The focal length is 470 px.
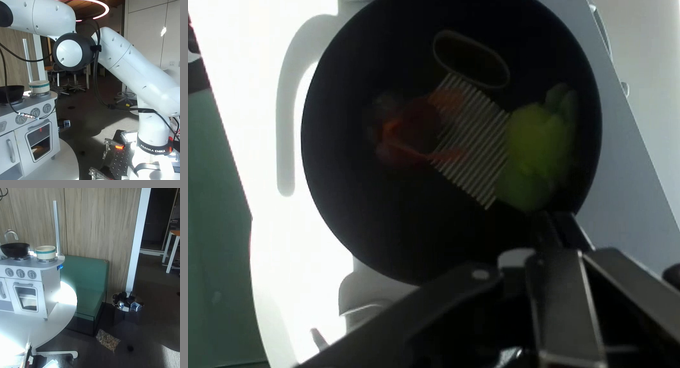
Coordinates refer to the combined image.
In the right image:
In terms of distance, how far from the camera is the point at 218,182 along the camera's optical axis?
52.59 inches

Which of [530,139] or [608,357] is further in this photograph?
[530,139]

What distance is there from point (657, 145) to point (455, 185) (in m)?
0.537

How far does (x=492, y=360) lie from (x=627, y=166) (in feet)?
0.757

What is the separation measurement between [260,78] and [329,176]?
155mm

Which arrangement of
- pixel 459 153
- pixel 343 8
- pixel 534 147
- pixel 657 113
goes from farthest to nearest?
pixel 657 113
pixel 343 8
pixel 459 153
pixel 534 147

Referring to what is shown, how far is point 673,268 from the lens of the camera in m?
0.122

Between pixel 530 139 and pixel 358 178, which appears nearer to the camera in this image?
pixel 530 139

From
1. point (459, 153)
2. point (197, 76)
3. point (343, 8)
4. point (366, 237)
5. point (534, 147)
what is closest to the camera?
point (534, 147)

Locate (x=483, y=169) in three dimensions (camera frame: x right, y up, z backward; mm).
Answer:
(31, 9, -291)

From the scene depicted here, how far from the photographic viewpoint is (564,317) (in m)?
0.092

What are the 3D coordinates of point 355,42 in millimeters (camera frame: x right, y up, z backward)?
(-44, 80, -268)

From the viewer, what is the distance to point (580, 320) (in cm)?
9.1

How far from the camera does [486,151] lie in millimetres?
292

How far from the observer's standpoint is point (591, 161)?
0.728 ft

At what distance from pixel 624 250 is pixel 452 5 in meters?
0.194

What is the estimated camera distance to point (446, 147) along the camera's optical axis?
29.9cm

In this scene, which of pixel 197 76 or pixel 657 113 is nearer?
pixel 657 113

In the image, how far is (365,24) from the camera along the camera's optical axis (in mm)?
264

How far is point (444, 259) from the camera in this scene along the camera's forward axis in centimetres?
27.3

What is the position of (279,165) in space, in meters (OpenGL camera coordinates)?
(-0.121, 0.014, -0.381)

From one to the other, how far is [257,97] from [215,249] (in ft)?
3.578

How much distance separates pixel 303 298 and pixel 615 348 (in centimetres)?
32.6
